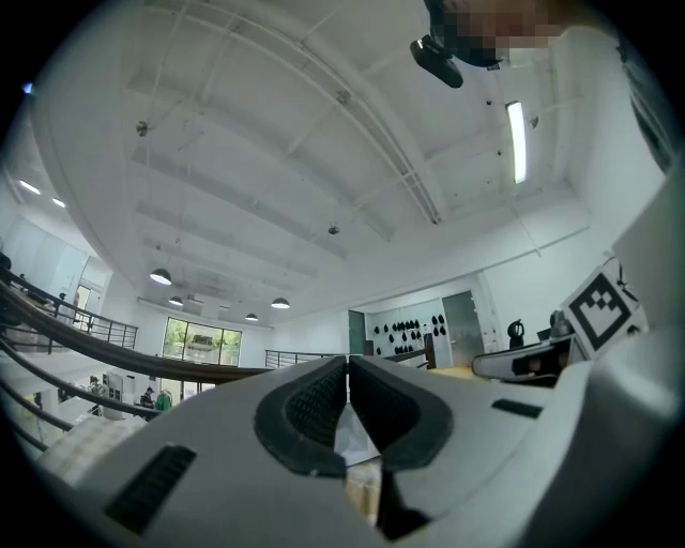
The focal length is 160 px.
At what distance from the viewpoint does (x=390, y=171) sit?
230.5 cm

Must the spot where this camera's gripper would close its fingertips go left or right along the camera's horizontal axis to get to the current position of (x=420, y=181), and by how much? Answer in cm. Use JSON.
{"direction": "right", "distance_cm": 118.0}

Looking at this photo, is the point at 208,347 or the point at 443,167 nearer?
the point at 443,167

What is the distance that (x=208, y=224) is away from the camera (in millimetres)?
3082

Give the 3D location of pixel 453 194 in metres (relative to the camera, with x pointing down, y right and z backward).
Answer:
(-1.472, 2.024, -2.484)

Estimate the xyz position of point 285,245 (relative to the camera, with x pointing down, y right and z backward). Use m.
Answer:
(-0.732, -1.568, -4.088)

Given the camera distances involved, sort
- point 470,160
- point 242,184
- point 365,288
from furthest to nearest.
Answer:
point 365,288
point 242,184
point 470,160

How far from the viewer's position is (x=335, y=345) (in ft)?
14.919

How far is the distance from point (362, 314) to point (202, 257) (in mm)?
5619

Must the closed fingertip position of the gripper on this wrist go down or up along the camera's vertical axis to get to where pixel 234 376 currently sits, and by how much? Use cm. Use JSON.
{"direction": "down", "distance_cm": 40.4}

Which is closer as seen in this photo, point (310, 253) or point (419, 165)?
point (419, 165)

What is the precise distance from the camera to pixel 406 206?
2.953 meters

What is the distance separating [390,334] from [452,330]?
6.694 ft

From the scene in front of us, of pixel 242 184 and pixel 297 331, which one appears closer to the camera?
pixel 242 184

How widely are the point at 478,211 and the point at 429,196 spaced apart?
1167 mm

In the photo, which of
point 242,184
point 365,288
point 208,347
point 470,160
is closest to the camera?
point 470,160

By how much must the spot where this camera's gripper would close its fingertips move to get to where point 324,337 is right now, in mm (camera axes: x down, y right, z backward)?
(2010, -632, -4796)

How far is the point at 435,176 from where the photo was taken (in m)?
2.212

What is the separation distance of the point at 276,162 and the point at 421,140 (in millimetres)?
2080

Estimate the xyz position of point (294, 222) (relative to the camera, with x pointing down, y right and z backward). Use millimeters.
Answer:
(-1134, -1096, -3389)

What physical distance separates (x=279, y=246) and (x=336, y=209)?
6.484 ft

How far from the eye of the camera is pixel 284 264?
4648 millimetres

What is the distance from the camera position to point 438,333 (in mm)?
4169

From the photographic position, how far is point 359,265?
430.5cm

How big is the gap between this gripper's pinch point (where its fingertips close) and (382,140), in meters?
2.500

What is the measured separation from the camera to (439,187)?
2300 mm

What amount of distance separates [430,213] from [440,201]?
1.136 ft
